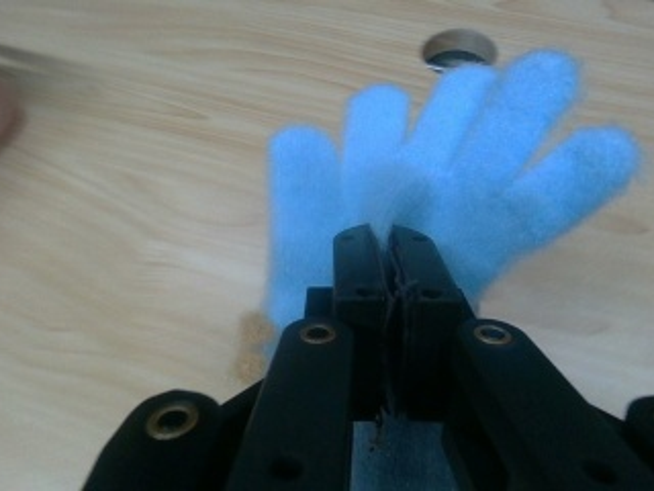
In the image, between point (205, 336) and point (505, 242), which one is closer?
point (505, 242)

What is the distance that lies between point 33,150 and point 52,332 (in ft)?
0.46

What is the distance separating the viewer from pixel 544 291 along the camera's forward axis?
205 millimetres

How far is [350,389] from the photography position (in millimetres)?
63

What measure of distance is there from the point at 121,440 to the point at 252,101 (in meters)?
0.27

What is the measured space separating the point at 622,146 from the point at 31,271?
0.924ft

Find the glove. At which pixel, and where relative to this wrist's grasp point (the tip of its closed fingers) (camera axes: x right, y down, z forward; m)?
(454, 193), offset (0.030, -0.025, 0.029)

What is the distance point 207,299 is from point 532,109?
168 mm

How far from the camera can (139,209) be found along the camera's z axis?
25.9 cm

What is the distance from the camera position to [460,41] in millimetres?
301

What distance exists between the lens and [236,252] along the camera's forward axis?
0.777 ft

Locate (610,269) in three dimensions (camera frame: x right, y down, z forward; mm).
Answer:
(134, 11, 206)

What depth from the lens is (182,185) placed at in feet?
0.87

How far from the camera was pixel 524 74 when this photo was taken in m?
0.16

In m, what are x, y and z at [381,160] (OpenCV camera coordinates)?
(0.019, -0.030, 0.159)

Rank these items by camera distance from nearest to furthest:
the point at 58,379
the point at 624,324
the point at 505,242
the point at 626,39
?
1. the point at 505,242
2. the point at 624,324
3. the point at 58,379
4. the point at 626,39

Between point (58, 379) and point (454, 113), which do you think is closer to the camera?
point (454, 113)

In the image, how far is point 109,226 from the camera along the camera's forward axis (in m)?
0.26
